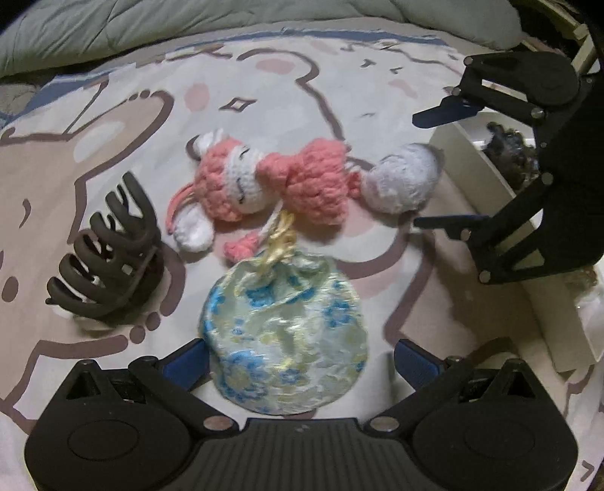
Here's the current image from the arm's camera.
How far off is point <448, 225> from whoever took this picture? (Unit: centimeters)
Answer: about 16.1 centimetres
Is distance camera to the white box seen at <490, 196> smaller than 10 centimetres?
Answer: no
So how far away from us is the pale lavender yarn ball seen at <399, 181> in this picture? (Unit: centimeters)
Answer: about 17.3 centimetres
dist the white box seen at <490, 196> to the blue-and-yellow floral pouch seen at <286, 340>? (Unit: centimeters)
Answer: about 21.2 centimetres
what depth is the pink crochet doll seen at <279, 181> at
(Unit: centimeters)
Answer: about 15.6 centimetres
Pick the farther one: the blue-and-yellow floral pouch seen at <286, 340> or point <134, 121>.
Answer: point <134, 121>
